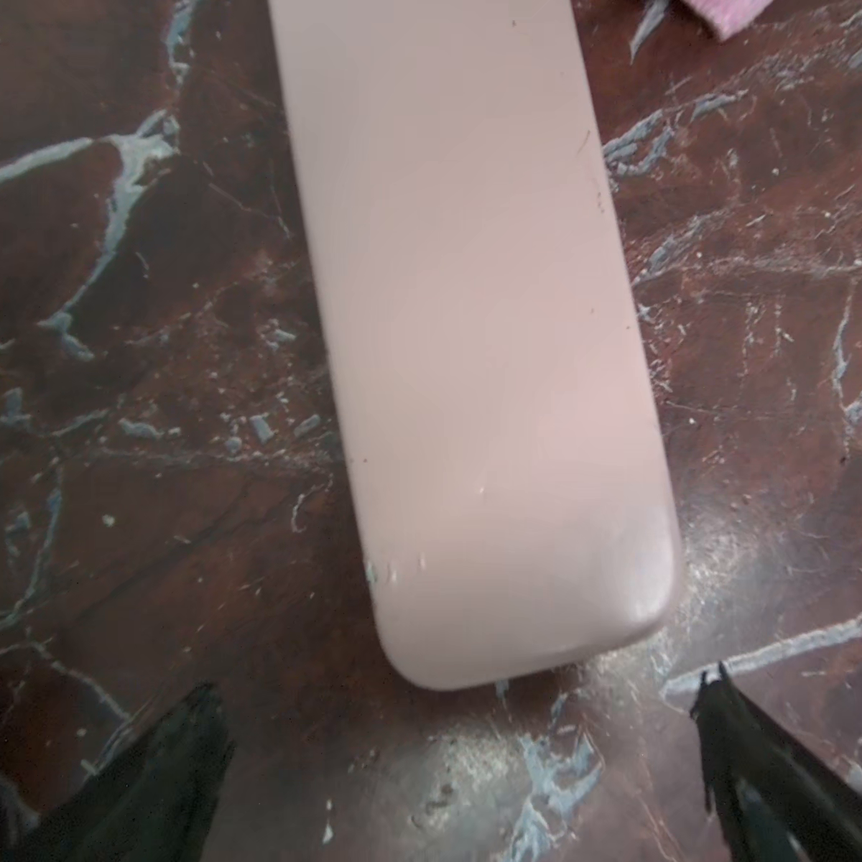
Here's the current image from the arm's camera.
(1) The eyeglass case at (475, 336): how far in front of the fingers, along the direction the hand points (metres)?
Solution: I'd say 0.038 metres.
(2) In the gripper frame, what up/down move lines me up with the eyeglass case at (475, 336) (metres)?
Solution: Move the gripper 0.058 metres up.
